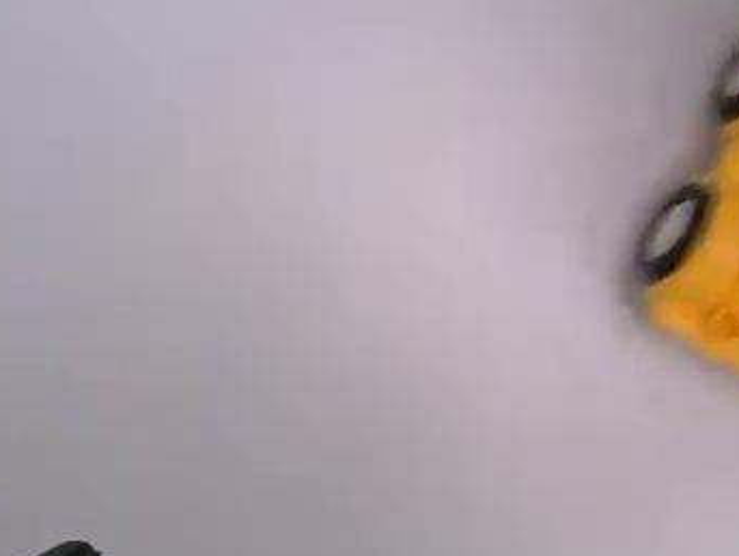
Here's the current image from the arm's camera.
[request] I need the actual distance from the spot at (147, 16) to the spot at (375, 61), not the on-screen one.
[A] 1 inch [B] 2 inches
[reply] B
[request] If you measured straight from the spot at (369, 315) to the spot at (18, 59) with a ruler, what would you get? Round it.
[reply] 4 inches.
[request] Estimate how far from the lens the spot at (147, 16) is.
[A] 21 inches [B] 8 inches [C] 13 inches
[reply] B
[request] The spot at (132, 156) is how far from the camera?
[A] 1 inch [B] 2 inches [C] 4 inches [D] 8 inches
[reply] D
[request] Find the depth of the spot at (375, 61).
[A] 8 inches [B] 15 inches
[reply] A
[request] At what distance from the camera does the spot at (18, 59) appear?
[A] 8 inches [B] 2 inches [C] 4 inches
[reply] A
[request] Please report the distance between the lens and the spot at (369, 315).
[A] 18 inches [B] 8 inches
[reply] B
